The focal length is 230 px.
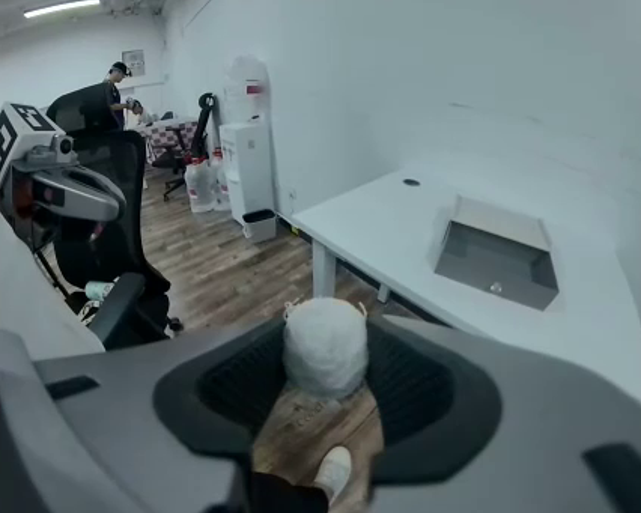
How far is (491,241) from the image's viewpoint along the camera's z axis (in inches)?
17.01

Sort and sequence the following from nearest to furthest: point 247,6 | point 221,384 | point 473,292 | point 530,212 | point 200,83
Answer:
point 221,384, point 473,292, point 530,212, point 247,6, point 200,83

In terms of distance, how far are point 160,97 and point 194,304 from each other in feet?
15.349

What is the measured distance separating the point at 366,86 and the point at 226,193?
1627 mm

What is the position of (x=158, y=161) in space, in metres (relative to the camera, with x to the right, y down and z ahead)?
(-1.706, -0.907, 1.938)

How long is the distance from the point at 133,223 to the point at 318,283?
63.2 cm

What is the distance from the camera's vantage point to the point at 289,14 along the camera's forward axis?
83.5 centimetres

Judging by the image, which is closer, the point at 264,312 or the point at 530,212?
the point at 530,212

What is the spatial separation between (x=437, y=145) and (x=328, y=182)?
0.661m

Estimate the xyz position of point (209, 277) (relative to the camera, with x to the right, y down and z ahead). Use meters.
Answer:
(-0.715, 0.155, 1.423)

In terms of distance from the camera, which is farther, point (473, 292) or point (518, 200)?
point (518, 200)

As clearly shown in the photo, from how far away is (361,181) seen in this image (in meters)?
1.069

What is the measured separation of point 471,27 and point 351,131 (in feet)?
2.203

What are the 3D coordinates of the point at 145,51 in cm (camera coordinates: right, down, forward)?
(-346.2, -365.2, 256.3)

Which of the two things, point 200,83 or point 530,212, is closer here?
point 530,212

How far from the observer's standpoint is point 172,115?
3.304 m

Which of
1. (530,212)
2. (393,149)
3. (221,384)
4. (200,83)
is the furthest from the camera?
(200,83)

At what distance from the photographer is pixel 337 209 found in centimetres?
61.5

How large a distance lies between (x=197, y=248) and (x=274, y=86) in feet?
4.288

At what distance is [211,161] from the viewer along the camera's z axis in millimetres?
1996

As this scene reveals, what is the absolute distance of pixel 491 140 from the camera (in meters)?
0.577

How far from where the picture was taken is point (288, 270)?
1.494 meters

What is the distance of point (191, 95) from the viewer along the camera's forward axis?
232.4cm
